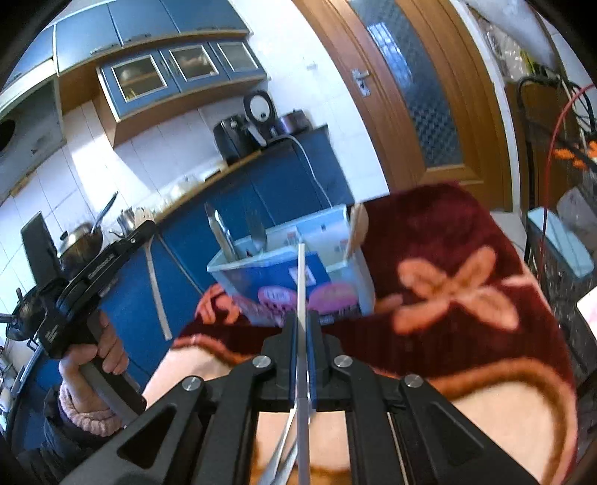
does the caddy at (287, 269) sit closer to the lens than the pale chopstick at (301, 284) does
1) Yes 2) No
2) No
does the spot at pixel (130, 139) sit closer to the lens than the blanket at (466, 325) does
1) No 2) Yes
1) No
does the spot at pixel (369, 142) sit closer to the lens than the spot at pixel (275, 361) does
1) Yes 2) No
2) No
